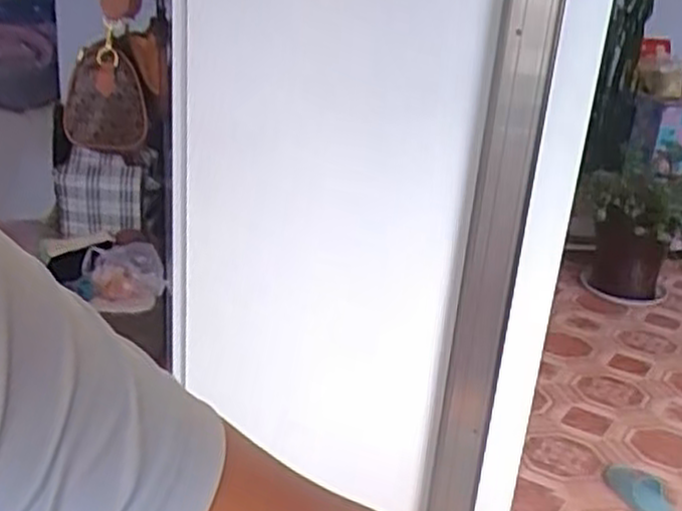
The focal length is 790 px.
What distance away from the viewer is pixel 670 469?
216.0 centimetres

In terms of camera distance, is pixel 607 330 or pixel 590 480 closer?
pixel 590 480

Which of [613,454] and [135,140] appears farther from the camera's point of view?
[613,454]

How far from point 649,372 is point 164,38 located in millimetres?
1951

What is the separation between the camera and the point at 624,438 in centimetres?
223.3

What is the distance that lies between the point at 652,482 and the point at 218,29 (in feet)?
5.243

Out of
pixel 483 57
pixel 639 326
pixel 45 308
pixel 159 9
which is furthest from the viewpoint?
pixel 639 326

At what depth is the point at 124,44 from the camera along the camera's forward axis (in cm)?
122.3

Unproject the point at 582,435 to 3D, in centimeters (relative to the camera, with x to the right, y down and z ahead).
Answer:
(68.2, 50.9, 224.1)

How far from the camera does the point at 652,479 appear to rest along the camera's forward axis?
6.604 ft

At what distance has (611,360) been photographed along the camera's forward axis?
2627mm

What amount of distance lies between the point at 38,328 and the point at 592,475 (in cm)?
211.9

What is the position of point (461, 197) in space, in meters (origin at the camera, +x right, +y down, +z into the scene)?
(0.245, -0.118, 1.614)

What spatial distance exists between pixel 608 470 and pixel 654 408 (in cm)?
41.4

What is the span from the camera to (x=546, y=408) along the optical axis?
7.637 ft

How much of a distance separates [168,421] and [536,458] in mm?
2096

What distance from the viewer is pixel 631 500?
2027 millimetres

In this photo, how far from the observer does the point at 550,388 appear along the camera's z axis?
2430 millimetres

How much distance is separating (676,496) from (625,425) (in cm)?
37.3

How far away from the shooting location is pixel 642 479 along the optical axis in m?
2.023

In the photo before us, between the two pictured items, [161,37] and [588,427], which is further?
[588,427]

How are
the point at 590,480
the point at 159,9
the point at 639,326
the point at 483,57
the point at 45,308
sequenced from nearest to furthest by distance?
the point at 45,308 → the point at 483,57 → the point at 159,9 → the point at 590,480 → the point at 639,326

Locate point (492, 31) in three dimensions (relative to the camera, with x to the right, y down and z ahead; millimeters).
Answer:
(213, -315, 1120)
